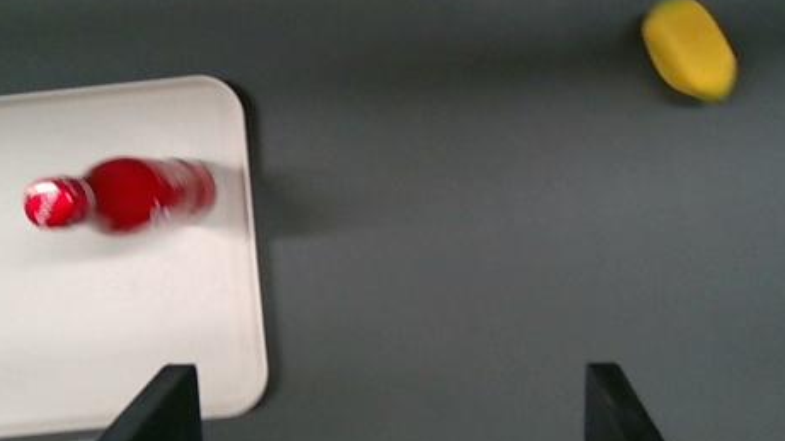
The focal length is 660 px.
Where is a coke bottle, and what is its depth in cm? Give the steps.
Location: (130, 193)
Edge pixels: (120, 157), (120, 232)
Apparent size = 232 - 157 = 75 px
Actual size ~ 4.6 cm
Depth = focal length * actual size / apparent size = 660 * 4.6 / 75 = 40.5 cm
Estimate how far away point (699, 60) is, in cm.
48.2
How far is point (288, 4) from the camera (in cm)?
53.0
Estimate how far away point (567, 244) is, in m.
0.525
